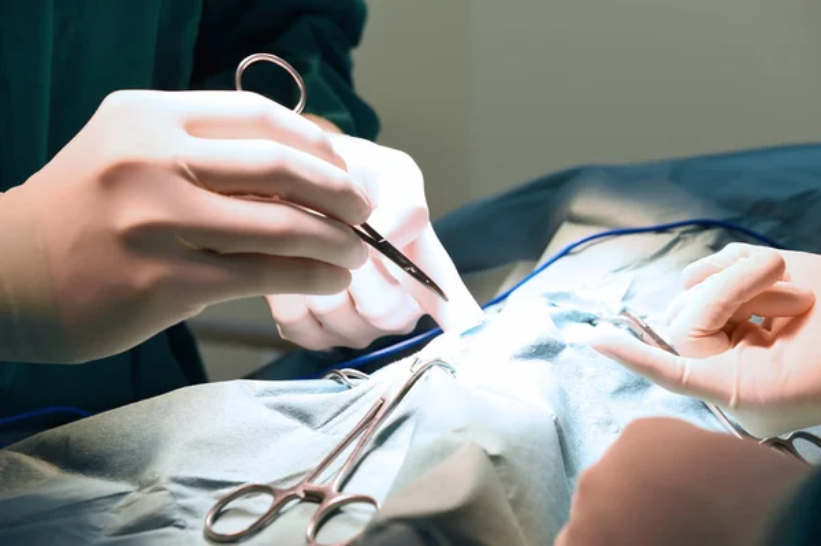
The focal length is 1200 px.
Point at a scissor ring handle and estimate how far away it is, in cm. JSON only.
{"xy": [279, 65], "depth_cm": 54.8}
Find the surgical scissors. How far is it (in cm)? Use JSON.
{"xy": [363, 229], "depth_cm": 50.5}
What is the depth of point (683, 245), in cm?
64.0
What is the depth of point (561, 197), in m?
0.714
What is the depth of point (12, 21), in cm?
59.2
